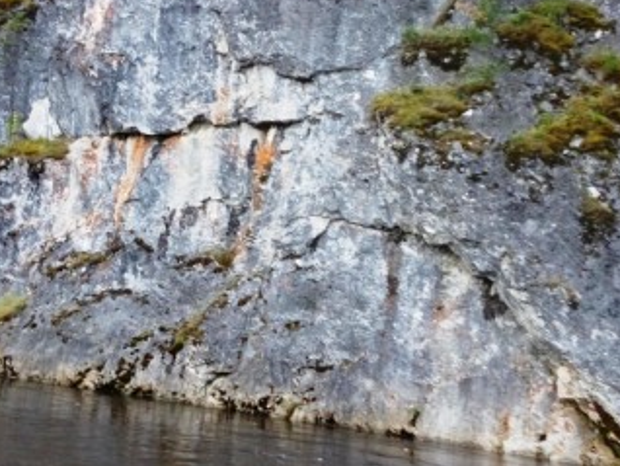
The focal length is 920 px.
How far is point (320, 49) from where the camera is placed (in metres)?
28.2

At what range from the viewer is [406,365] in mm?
23647

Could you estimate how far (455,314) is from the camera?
23.3 m

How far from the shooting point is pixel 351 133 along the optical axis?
2689 centimetres

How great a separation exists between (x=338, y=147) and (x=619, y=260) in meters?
8.78

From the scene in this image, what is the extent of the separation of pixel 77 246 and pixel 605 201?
1727cm

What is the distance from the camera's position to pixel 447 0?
1072 inches

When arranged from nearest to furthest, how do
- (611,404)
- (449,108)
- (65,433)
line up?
(65,433) → (611,404) → (449,108)

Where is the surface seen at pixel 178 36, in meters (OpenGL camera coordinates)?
(-4.47, 6.69, -30.80)

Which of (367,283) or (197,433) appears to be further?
(367,283)

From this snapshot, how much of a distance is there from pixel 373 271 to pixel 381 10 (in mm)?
8244

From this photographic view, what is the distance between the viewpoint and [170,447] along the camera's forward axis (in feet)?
55.5

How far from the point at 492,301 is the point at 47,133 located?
18498mm

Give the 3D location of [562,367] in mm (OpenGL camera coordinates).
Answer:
(5626, -2988, -21463)

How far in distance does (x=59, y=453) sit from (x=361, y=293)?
11544 mm

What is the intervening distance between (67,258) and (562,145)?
54.7 feet

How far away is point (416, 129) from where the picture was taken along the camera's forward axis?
24355 mm

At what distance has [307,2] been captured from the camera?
28.8 m

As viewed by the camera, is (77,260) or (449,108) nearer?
(449,108)

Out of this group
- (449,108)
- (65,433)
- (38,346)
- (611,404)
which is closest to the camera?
(65,433)

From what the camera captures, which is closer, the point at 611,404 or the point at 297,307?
the point at 611,404

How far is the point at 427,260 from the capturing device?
2398 centimetres

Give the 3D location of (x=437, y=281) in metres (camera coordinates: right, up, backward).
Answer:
(3.20, -1.21, -23.78)
